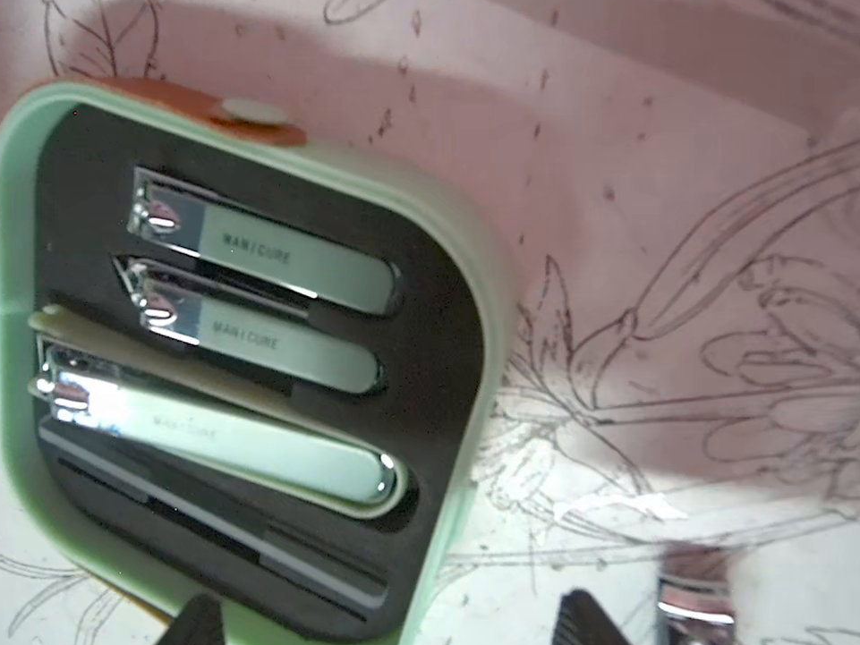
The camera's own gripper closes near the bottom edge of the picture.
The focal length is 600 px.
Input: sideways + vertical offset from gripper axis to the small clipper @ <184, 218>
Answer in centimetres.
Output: 4.0 cm left, 4.7 cm up
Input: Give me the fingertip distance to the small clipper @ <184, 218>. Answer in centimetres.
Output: 7.7 cm
